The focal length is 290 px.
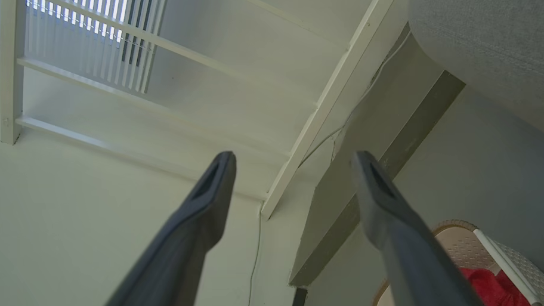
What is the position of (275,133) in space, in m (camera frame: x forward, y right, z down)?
(1.139, 0.015, -0.075)

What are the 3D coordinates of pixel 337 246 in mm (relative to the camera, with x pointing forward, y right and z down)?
(966, 218, 304)

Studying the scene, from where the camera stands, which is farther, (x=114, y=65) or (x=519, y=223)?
(x=114, y=65)

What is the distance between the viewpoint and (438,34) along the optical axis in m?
0.332

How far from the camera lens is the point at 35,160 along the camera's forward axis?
0.921 meters

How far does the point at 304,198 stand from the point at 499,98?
2.946ft

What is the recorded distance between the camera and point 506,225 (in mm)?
481

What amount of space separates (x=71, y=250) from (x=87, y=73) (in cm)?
55.8

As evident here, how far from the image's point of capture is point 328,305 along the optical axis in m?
0.931

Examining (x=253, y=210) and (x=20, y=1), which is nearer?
(x=20, y=1)

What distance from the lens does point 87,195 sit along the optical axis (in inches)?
37.24

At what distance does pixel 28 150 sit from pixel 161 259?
1.126 m

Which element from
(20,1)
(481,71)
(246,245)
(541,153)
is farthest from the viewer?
(246,245)

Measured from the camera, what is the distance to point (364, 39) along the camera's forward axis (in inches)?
28.95

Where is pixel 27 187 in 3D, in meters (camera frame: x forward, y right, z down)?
(0.903, -0.747, 0.106)

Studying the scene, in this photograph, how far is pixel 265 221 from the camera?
1.085m

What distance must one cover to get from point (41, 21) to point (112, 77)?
243mm

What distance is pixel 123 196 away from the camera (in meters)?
0.972

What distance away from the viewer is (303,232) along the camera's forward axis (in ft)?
3.641

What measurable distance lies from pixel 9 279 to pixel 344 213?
98.8 centimetres

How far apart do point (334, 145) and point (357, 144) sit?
0.566 ft

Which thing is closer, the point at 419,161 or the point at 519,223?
the point at 519,223

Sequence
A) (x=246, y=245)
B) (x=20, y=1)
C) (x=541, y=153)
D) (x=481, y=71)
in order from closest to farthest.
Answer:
(x=481, y=71)
(x=541, y=153)
(x=20, y=1)
(x=246, y=245)
